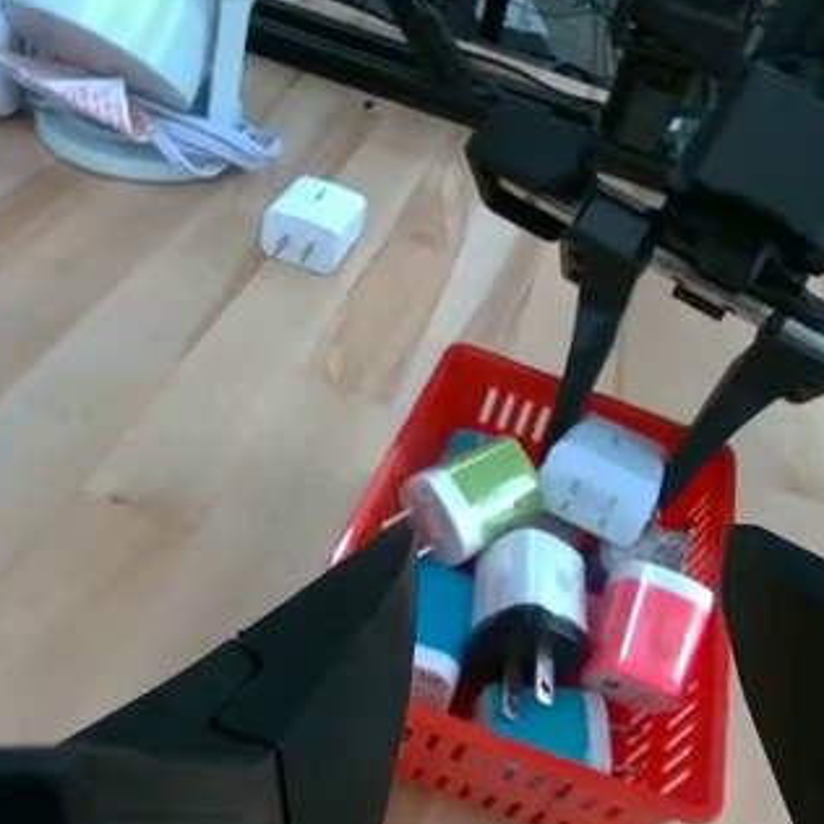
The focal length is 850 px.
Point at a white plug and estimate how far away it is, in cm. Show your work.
Position in the image: (314, 217)
Opposite edges: (273, 204), (354, 245)
Span in pixels = √((354 - 273)² + (245 - 204)²) = 91 px
Actual span ≈ 4.4 cm
Depth = focal length · actual span / span in pixels = 850 · 4.4 / 91 = 41.1 cm
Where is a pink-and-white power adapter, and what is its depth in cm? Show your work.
Position in the image: (655, 603)
Opposite edges: (626, 706), (667, 568)
Span in pixels = √((667 - 626)² + (706 - 568)²) = 144 px
Actual span ≈ 4.1 cm
Depth = focal length · actual span / span in pixels = 850 · 4.1 / 144 = 24.2 cm
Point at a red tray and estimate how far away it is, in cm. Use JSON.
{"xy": [488, 395], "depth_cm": 31.0}
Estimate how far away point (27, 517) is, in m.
0.279
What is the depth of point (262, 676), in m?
0.069
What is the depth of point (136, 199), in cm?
43.5
